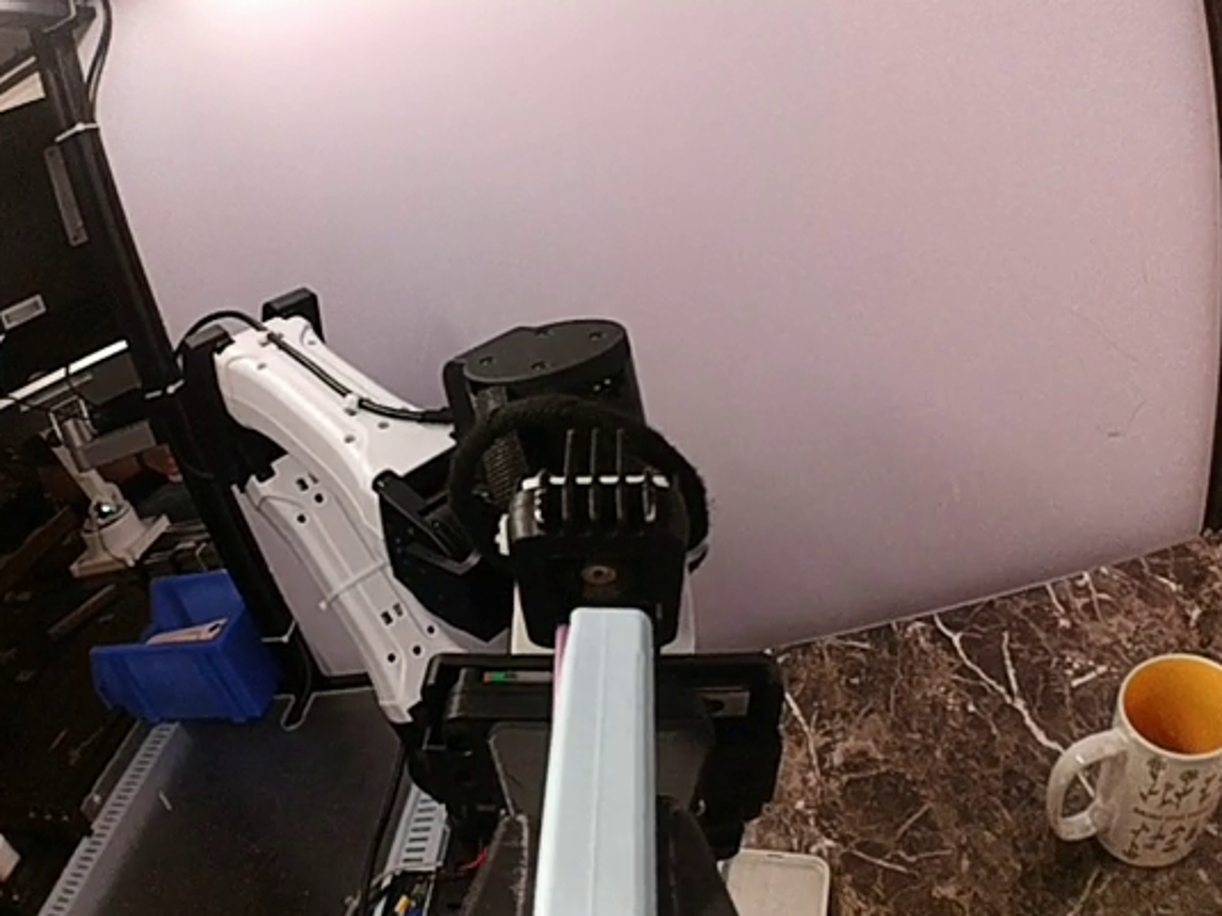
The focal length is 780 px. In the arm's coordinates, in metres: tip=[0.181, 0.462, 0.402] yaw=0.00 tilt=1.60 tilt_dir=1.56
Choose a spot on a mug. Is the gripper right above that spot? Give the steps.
Mug: at (1170, 773)
Spot straight below the gripper: (596, 847)
Offset right in the picture: about 0.272 m
Offset up in the picture: about 0.167 m
Picture right, in the arm's axes = (cos(yaw), sin(yaw)) = (cos(0.00), sin(0.00)) = (1.000, 0.000)
Picture up, in the arm's axes = (-sin(yaw), cos(yaw)) = (0.000, 1.000)
Move = offset right * picture right + offset up * picture up = 0.272 * (1.000, 0.000) + 0.167 * (0.000, 1.000) = (0.272, 0.167) m
Goal = tip + move = (0.181, 0.462) + (0.272, 0.167) = (0.453, 0.629) m
Length of the move = sqrt(0.272^2 + 0.167^2) = 0.319 m
Lined up (within 0.02 m)? 0.319 >= 0.02, so no
